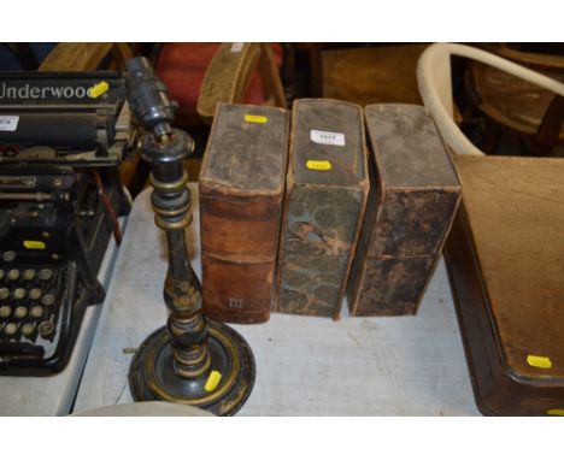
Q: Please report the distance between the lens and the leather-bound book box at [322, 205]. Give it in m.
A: About 0.884 m
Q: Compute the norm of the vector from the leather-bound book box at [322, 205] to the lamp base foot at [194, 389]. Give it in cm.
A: About 27.1 cm
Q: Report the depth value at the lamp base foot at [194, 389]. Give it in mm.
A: About 936 mm
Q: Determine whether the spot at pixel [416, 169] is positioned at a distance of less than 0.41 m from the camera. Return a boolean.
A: False
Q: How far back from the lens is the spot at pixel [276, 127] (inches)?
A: About 37.0 in
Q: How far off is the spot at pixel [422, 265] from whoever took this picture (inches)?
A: About 37.7 in
